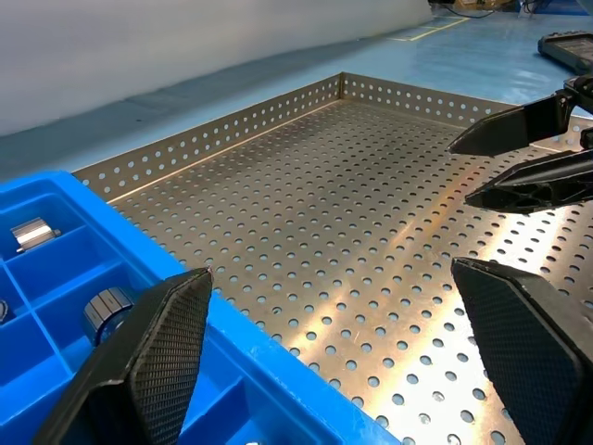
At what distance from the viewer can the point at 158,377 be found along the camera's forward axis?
0.070 metres

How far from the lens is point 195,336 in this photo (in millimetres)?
91

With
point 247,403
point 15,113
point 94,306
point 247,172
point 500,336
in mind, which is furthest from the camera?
point 15,113

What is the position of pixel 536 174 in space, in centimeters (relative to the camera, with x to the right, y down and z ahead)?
(11.6, -2.5, 17.5)

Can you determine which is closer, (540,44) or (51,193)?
(51,193)

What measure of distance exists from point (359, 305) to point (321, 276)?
3.7 cm

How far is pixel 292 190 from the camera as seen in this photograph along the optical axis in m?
0.360

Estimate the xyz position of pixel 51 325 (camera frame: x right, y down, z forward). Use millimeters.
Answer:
(-134, 54, 194)

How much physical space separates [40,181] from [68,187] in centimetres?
2.5

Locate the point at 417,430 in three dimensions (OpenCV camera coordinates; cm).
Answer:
(6.0, 10.3, 18.2)

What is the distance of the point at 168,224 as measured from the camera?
1.058ft

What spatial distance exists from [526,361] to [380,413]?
5.37 inches

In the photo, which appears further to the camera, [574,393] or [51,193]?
[51,193]

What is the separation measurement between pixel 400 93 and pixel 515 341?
484 millimetres

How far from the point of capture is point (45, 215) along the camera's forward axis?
0.868ft

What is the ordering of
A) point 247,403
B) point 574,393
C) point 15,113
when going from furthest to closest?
point 15,113 > point 247,403 > point 574,393

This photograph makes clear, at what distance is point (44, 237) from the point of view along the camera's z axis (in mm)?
249

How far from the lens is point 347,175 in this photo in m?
0.379

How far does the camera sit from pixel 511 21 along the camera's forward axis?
105.5cm

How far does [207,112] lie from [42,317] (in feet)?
1.324

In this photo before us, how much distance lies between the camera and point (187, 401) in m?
0.083

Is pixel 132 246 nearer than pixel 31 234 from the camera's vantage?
Yes
